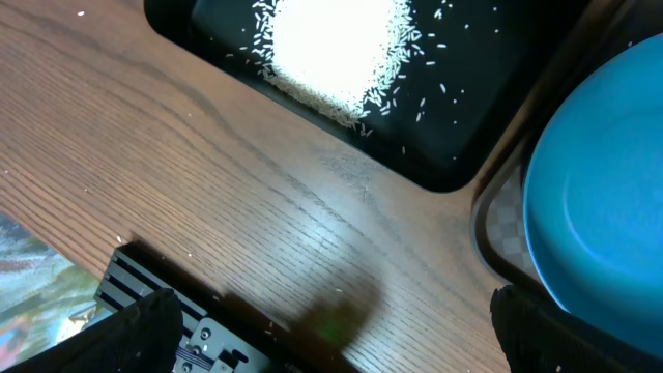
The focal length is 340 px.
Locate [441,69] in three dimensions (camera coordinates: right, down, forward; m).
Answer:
(0.080, -0.087, 0.248)

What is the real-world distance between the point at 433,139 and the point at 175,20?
0.228 meters

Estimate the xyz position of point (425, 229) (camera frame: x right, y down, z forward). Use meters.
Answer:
(0.072, 0.034, 0.268)

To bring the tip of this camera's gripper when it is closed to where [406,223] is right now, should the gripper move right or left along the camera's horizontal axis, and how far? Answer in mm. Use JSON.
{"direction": "right", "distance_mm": 59}

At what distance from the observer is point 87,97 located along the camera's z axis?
0.313 metres

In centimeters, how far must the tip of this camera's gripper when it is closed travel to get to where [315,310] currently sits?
21.3

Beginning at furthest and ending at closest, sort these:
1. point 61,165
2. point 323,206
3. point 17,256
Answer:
point 17,256, point 61,165, point 323,206

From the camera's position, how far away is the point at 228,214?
0.300m

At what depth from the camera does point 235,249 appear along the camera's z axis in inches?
11.91

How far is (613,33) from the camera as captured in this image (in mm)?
227

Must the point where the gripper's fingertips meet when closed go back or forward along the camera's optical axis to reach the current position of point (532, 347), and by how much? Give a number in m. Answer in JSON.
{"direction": "back", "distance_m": 0.023}

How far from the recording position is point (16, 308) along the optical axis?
1.377 ft

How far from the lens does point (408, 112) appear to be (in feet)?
0.841

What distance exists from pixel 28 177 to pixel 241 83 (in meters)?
0.251

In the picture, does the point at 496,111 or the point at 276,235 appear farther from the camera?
the point at 276,235

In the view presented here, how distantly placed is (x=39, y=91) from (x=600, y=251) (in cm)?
50.5

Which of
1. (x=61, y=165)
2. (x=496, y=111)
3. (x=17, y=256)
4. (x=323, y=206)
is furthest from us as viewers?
(x=17, y=256)

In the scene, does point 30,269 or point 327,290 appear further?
point 30,269

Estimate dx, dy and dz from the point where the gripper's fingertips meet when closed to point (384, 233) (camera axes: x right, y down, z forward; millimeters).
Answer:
(42, 4, 180)

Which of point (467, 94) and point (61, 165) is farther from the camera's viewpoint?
point (61, 165)

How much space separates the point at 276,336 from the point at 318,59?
242mm

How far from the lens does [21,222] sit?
34.6 cm

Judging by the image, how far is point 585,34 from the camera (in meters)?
0.230

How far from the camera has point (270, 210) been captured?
29.1 cm

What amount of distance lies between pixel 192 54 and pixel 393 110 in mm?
179

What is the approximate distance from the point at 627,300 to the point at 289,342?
0.870 feet

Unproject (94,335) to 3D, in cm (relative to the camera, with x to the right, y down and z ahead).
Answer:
(-5.0, 3.1, 7.0)
